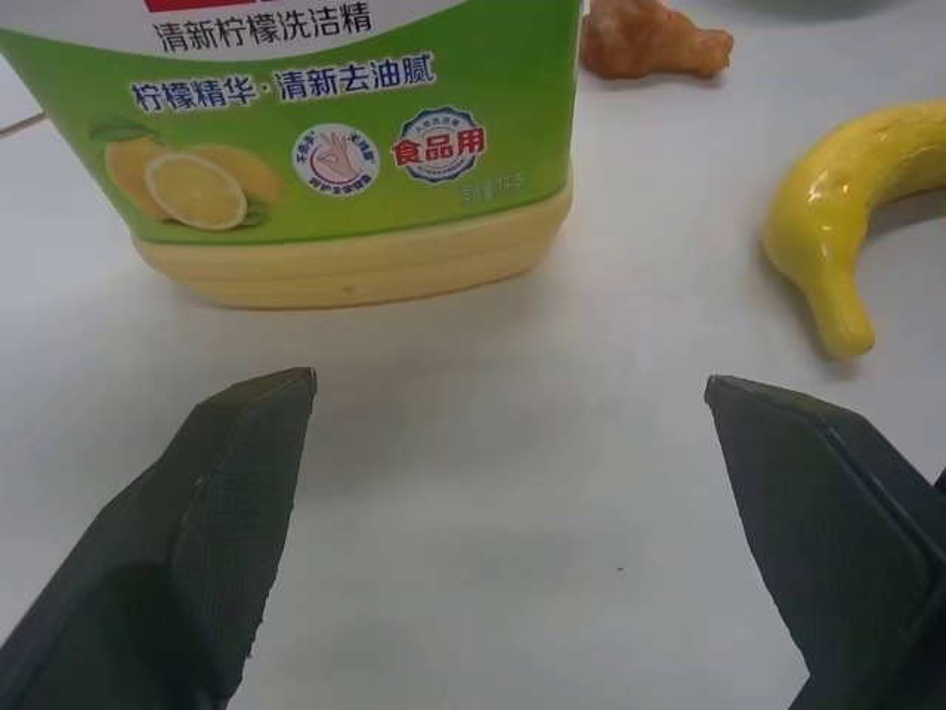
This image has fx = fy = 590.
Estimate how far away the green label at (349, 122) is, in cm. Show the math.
Actual size ~ 12.7 cm
Opposite edges: (53, 122), (569, 122)
Size in the image = 569 - 53 = 516 px
Depth = focal length * actual size / size in the image = 590 * 12.7 / 516 = 14.5 cm
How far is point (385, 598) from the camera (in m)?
0.140
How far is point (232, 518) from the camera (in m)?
0.067
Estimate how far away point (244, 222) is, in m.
0.163
